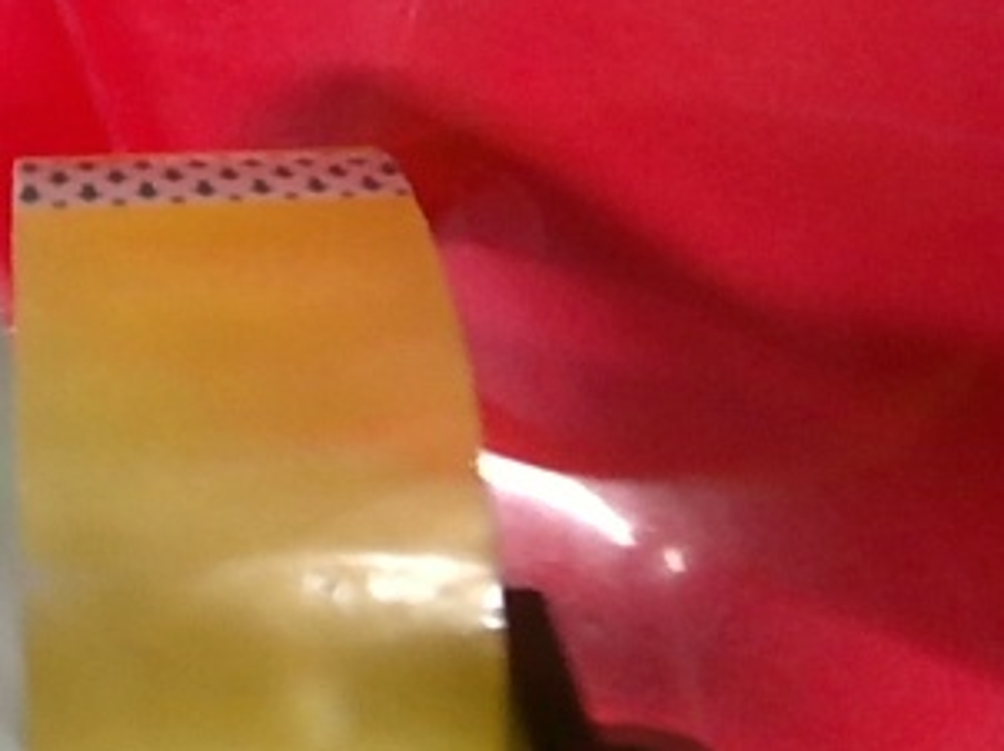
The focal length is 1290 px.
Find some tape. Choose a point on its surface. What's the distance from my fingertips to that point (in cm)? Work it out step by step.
Where the fingertips would meet: at (242, 652), depth: about 16.4 cm
Tape: at (244, 546), depth: about 13.3 cm
Ahead = object depth - fingertip depth = 13.3 - 16.4 = -3.1 cm
Right of the fingertips: about 0.2 cm
Down from the fingertips: about -2.2 cm
Distance = sqrt(ahead^2 + right^2 + down^2) = sqrt((-3.1)^2 + 0.2^2 + (-2.2)^2) = 3.8 cm
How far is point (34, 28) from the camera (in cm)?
25.7
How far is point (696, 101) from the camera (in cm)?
14.7
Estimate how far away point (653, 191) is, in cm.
15.8
